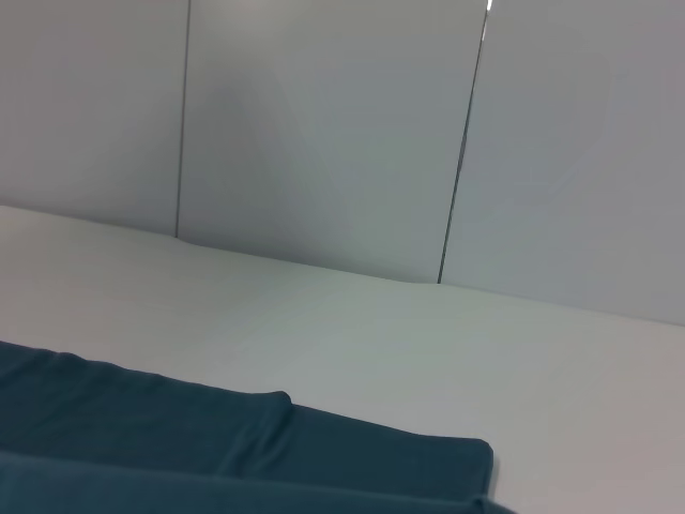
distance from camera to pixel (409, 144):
85 cm
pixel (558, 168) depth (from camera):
82 cm
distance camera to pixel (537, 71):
79 cm
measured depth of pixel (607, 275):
84 cm
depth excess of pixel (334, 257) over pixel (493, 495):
48 cm
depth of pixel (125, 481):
39 cm
